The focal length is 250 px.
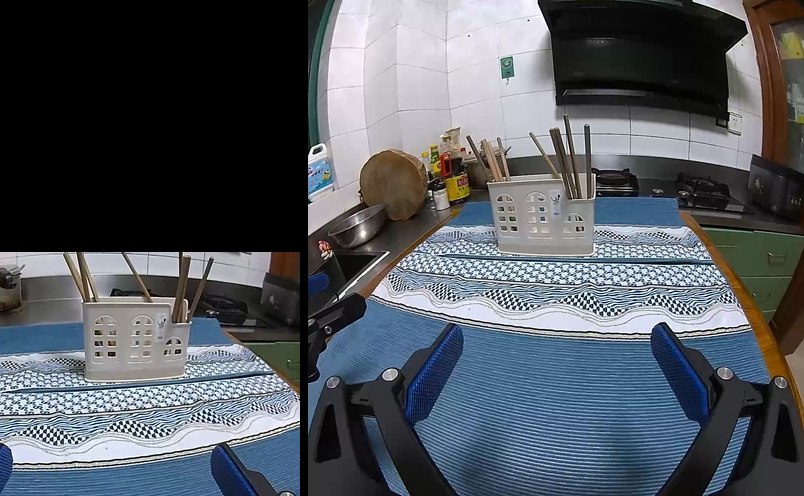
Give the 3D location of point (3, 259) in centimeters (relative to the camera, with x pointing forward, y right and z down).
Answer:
(94.2, -68.1, -55.5)

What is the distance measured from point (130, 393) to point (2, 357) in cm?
31.5

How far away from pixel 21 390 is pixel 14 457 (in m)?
0.152

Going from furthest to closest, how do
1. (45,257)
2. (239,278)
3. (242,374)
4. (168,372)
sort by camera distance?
(239,278) > (45,257) > (242,374) > (168,372)

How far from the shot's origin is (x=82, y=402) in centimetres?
39.0

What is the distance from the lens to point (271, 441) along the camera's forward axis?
34.9 cm

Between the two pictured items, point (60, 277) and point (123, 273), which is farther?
point (123, 273)

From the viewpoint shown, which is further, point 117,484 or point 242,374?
point 242,374

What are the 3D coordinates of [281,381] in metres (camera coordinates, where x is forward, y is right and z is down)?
(0.519, 0.306, 0.018)

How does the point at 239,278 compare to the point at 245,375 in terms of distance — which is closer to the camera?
the point at 245,375

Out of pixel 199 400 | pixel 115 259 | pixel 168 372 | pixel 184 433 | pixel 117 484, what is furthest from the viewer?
pixel 115 259

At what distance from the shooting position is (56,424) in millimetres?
333

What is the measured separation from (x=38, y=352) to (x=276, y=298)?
3.742 feet

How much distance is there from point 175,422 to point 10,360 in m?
0.377

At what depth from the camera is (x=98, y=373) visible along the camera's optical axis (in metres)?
0.435

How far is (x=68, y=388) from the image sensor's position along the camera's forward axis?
412 mm

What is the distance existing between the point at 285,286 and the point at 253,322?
0.286 metres

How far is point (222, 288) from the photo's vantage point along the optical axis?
135.1cm

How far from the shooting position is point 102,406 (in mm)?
386

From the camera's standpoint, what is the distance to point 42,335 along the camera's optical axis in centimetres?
60.1

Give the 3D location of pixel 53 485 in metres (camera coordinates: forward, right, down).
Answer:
(0.246, -0.107, 0.128)

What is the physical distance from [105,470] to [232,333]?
76.1cm

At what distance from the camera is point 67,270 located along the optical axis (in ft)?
3.542
